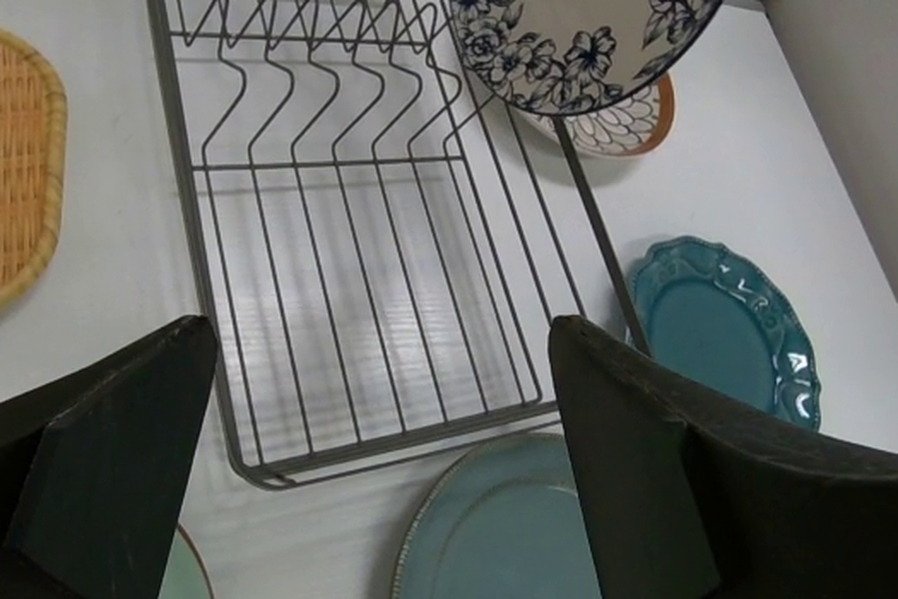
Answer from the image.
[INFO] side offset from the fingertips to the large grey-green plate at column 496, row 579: Right by 6 cm
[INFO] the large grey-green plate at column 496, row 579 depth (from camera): 41 cm
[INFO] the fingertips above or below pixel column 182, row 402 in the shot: Above
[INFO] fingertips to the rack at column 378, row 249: 33 cm
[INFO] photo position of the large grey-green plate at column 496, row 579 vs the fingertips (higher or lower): Lower
